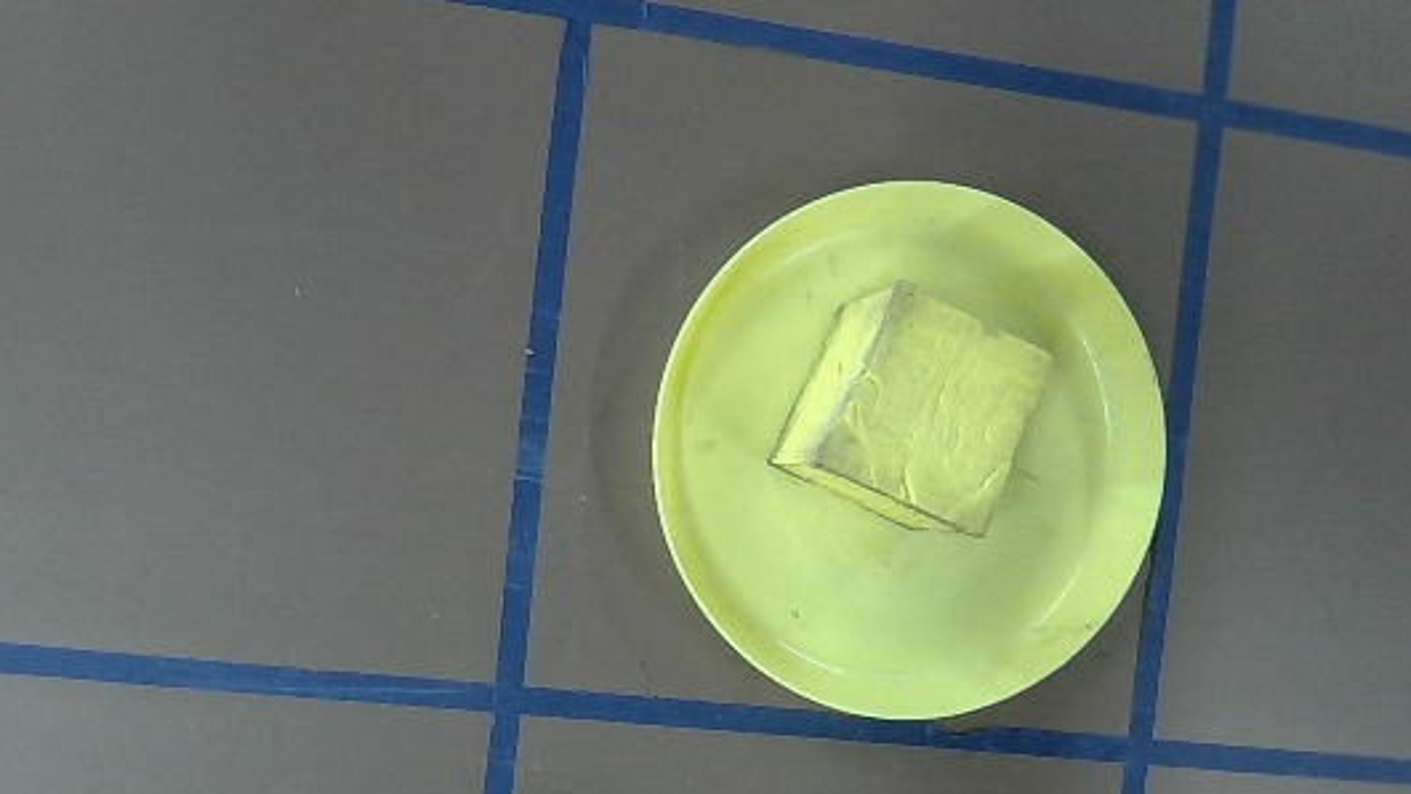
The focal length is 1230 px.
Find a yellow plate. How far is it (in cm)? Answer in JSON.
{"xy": [866, 614], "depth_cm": 43.7}
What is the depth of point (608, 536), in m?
0.427
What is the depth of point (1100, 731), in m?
0.458
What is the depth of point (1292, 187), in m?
0.456
